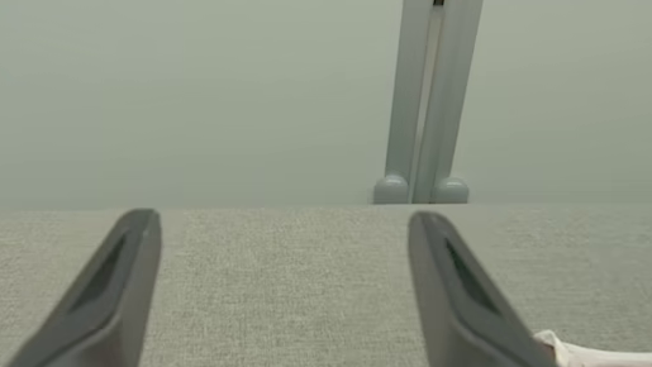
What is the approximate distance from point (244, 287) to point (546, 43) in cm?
49.1

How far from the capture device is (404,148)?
0.721 meters

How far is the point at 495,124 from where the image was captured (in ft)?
2.340

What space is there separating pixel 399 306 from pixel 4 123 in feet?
1.731

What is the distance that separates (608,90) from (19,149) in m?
0.651

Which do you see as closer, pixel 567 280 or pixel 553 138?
pixel 567 280

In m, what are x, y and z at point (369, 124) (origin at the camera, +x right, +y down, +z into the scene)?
(0.048, -0.066, 0.703)

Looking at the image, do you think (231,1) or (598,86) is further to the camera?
(598,86)

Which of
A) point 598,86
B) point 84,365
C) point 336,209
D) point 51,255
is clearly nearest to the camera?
point 84,365

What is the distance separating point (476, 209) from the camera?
42.7cm

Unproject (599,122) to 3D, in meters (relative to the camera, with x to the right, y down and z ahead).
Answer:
(0.305, -0.069, 0.724)

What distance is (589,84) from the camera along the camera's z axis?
0.700m

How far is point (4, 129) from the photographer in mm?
650

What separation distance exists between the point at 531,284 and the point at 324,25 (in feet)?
1.280

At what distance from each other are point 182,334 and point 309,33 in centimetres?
43.2

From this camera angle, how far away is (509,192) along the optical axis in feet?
2.477

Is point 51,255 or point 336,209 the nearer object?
point 51,255

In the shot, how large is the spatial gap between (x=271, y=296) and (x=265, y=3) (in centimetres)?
39.6

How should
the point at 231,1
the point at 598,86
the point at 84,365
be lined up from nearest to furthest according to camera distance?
the point at 84,365 < the point at 231,1 < the point at 598,86

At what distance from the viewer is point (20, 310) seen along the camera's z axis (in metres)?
0.290

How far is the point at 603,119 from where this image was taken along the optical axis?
723 mm

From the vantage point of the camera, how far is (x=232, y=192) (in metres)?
0.721

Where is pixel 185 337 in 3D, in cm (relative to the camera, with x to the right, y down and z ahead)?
(-6.4, 7.1, 27.9)
